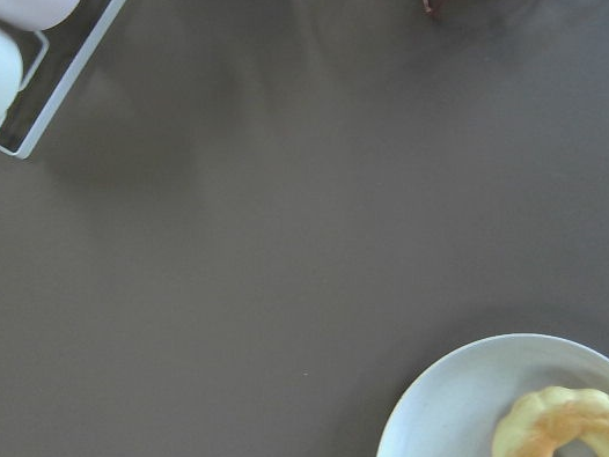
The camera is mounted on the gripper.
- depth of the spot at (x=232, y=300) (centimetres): 39
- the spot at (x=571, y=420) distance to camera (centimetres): 35
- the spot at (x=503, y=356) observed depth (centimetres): 37
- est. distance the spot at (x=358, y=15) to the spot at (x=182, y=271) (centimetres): 23
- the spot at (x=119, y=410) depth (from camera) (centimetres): 38
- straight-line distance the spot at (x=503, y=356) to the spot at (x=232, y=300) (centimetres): 19
